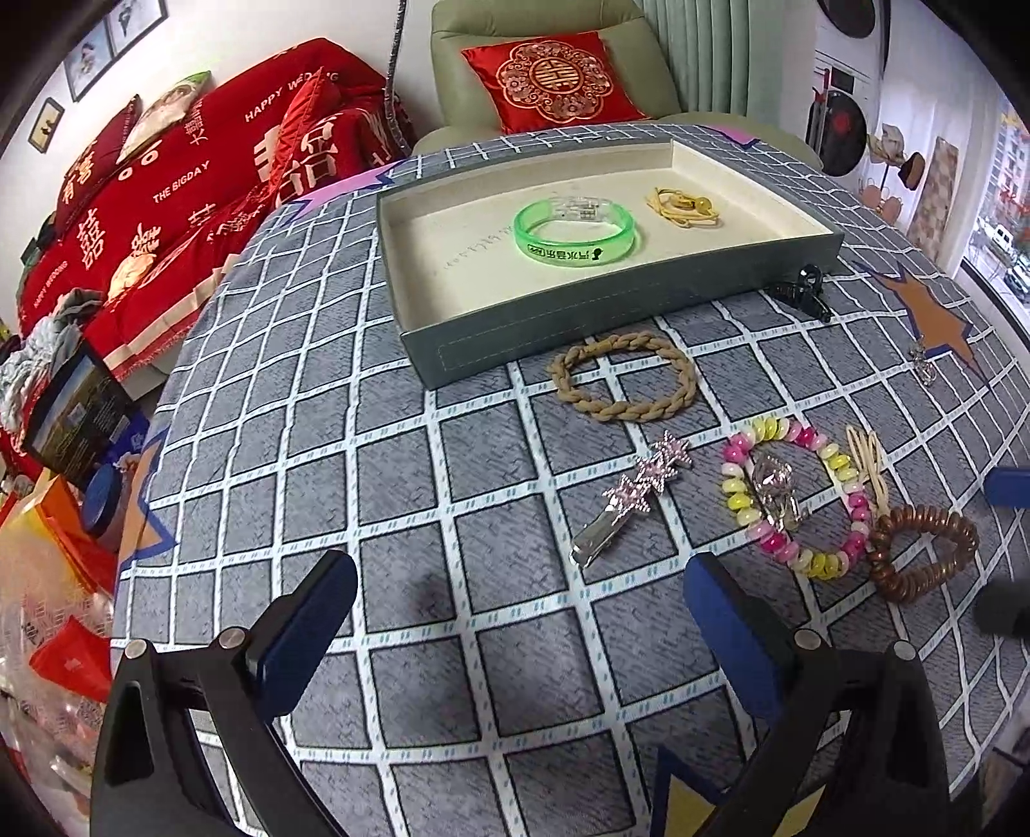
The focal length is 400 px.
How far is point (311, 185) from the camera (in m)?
0.659
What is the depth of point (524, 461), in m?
0.149
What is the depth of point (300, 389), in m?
0.191
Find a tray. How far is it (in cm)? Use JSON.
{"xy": [474, 312], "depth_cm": 14.9}
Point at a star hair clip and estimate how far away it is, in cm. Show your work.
Location: (627, 498)
Edge pixels: (615, 486), (642, 514)
Size in the image = √((642 - 615)² + (514 - 486)²) = 39 px
Physical size ≈ 1.3 cm
Distance = focal length × physical size / size in the image = 400 × 1.3 / 39 = 13.3 cm
